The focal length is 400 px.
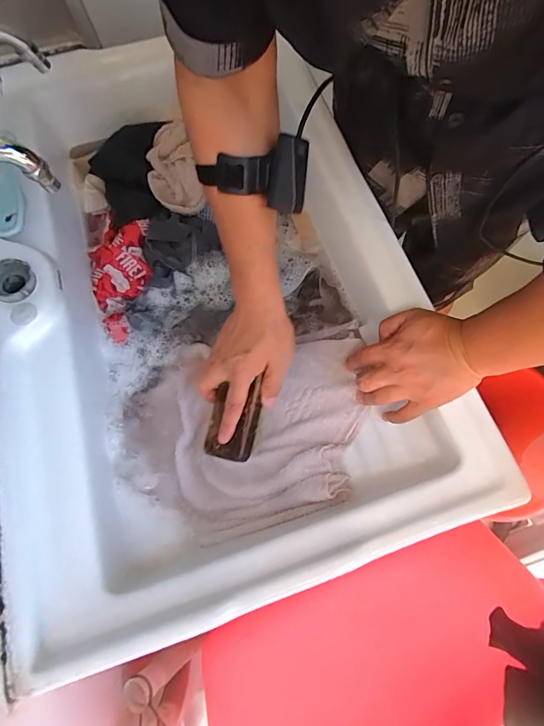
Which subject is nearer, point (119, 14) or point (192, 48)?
point (192, 48)

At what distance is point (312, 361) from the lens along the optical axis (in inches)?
21.00

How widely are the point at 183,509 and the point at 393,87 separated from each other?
20.83 inches

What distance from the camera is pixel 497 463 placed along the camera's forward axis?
1.329ft

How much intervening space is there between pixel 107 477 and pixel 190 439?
0.351ft

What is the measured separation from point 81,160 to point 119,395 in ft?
1.514

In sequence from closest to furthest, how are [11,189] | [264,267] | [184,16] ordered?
[184,16] < [264,267] < [11,189]

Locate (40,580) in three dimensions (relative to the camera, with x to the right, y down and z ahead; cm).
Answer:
(-21.9, 20.6, 40.2)

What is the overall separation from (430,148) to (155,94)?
57.7 cm

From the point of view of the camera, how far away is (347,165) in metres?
0.545

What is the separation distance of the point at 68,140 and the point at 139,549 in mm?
664

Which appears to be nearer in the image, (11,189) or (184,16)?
(184,16)

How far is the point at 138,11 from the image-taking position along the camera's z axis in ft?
2.616

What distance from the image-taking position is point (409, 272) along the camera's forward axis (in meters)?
0.498

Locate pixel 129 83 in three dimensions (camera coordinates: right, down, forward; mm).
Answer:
(-254, -500, 713)

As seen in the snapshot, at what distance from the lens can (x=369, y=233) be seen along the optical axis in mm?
530

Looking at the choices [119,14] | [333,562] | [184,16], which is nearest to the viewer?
[184,16]

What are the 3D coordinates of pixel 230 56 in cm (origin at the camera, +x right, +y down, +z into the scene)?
(-3.4, -25.4, 32.6)

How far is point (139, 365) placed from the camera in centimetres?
56.4

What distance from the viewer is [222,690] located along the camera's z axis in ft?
1.714

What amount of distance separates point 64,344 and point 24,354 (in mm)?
41

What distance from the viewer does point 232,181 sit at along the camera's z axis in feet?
1.279
